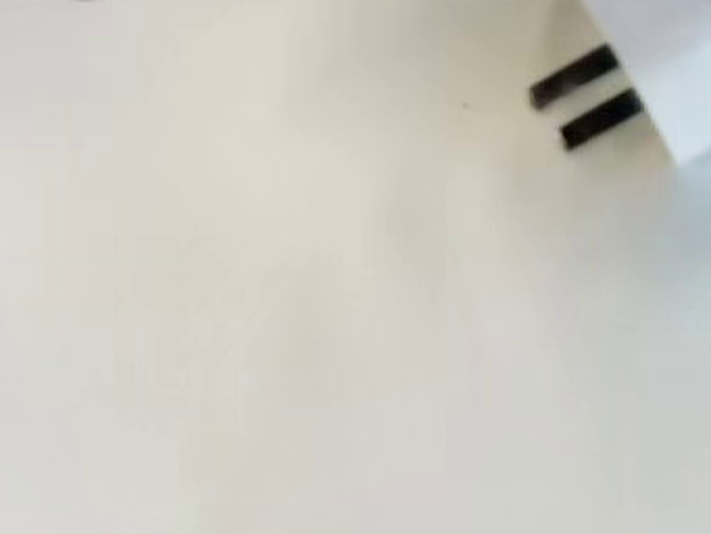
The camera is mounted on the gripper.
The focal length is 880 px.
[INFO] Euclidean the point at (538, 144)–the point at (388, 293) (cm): 3.9
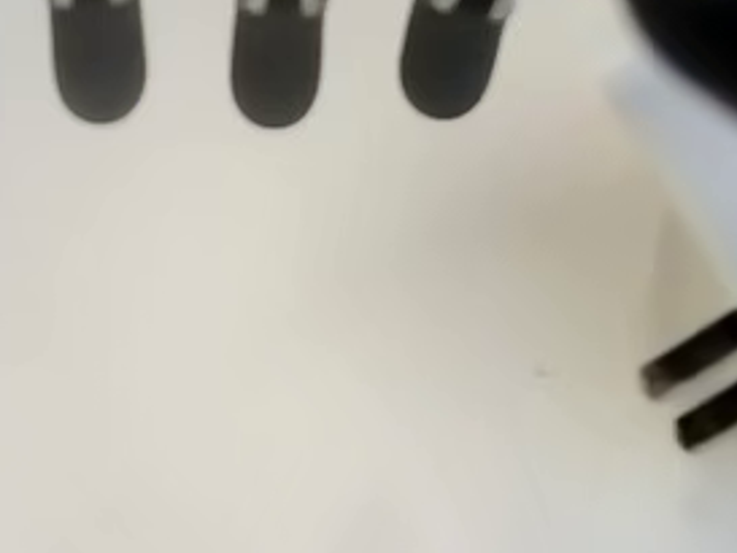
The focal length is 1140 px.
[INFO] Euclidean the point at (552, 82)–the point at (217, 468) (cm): 9.9
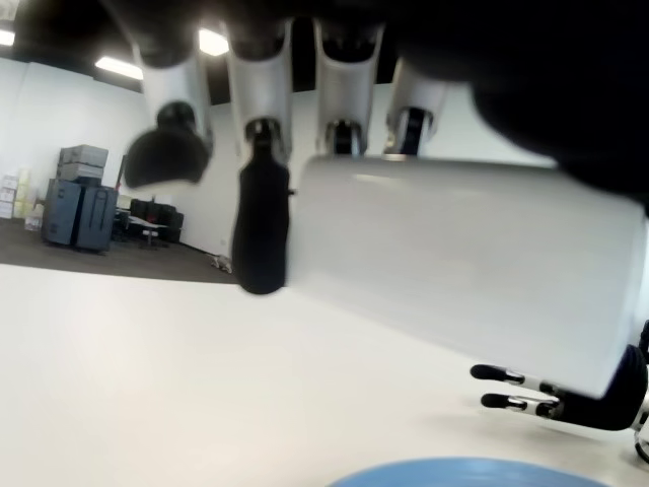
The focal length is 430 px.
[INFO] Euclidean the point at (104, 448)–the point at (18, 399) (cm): 6.4
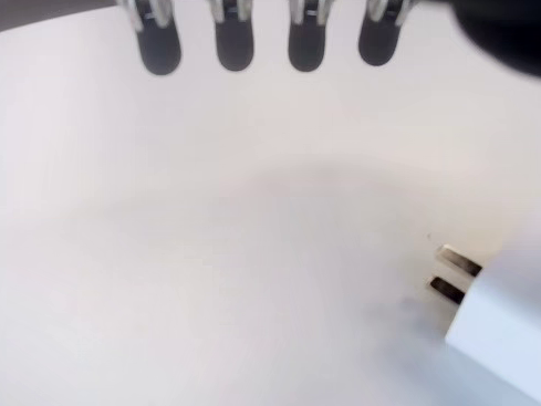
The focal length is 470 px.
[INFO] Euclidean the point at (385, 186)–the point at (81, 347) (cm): 13.8
